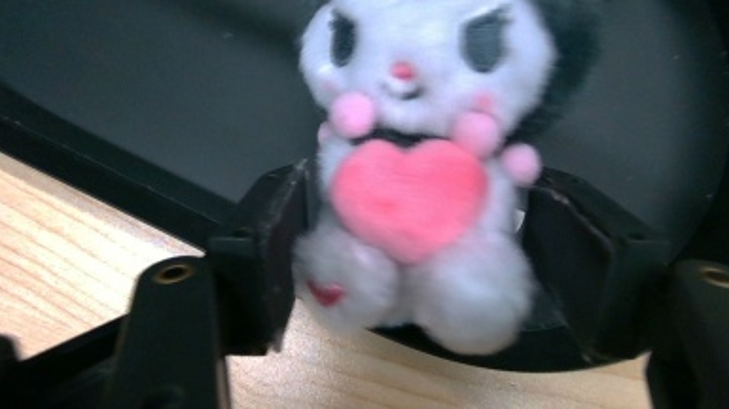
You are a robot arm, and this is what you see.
Jaw opening for the pink felt heart at <408, 194> (centimetres)? Just the number. -> 2.7
From the camera, how far is the pink felt heart at <408, 194> (centimetres)? Just the number. -> 8.0
I want to know how far the small plush doll is from the camera. In centimetres, please. Just the number. -> 8.5
